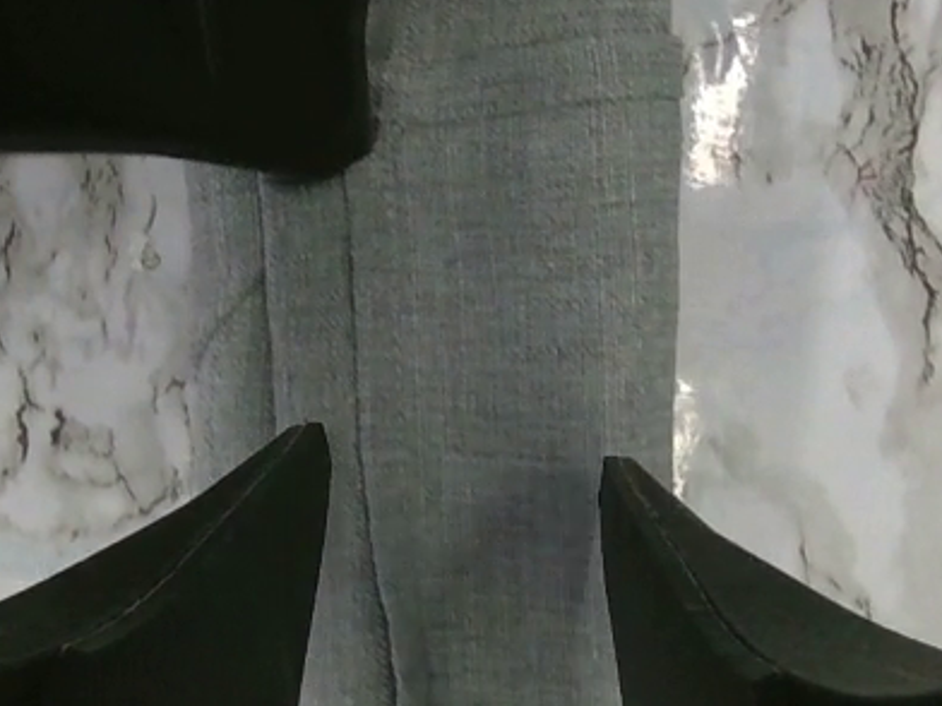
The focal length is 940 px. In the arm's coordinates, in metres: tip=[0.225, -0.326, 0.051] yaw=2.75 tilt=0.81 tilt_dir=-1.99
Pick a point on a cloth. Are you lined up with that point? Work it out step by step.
Cloth: at (464, 308)
Spot straight below the gripper: (456, 449)
Offset right in the picture ≈ 0.002 m
Offset up in the picture ≈ 0.027 m
Picture right, in the arm's axes = (cos(yaw), sin(yaw)) = (cos(2.75), sin(2.75)) = (-0.924, 0.382)
Picture up, in the arm's axes = (-sin(yaw), cos(yaw)) = (-0.382, -0.924)
Move = offset right × picture right + offset up × picture up = 0.002 × (-0.924, 0.382) + 0.027 × (-0.382, -0.924) = (-0.012, -0.024) m
Goal = tip + move = (0.225, -0.326) + (-0.012, -0.024) = (0.213, -0.350) m
Length of the move = √((-0.012)² + (-0.024)²) = 0.027 m
Lined up (within 0.02 m)? 0.027 ≥ 0.02, so no
